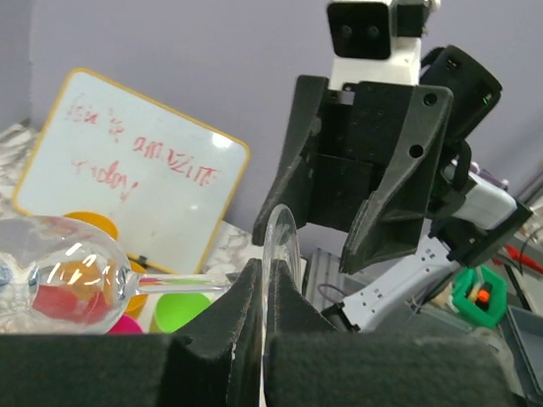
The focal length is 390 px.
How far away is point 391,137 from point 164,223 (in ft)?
1.834

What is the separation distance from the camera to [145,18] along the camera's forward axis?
2.492 ft

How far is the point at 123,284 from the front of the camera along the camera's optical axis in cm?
19.5

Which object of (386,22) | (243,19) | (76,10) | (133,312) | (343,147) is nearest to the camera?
(386,22)

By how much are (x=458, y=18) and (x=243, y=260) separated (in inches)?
24.30

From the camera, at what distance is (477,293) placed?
3.435ft

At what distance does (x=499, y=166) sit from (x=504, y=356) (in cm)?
48.4

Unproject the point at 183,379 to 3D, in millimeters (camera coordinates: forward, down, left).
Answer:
(40, 18, 9)

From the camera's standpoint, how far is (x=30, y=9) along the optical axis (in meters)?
0.783

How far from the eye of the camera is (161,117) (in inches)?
28.39

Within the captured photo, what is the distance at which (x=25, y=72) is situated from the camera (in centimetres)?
84.8

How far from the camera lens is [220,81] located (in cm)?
79.9

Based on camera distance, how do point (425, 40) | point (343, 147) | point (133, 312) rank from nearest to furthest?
point (343, 147) < point (133, 312) < point (425, 40)

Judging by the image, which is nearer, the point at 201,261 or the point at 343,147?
the point at 343,147

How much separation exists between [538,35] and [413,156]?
0.609m

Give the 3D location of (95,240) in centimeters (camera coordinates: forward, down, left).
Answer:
(20.5, 2.0, 9.3)

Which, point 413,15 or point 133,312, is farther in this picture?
point 133,312

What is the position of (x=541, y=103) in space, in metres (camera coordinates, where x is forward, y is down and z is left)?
(0.690, -0.184, -0.496)

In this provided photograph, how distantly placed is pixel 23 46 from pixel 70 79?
20.6cm

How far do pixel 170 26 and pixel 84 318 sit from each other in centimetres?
70.6

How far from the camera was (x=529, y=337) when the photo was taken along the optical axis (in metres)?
2.379

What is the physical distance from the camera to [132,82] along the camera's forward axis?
0.836m

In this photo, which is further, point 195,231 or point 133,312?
point 195,231
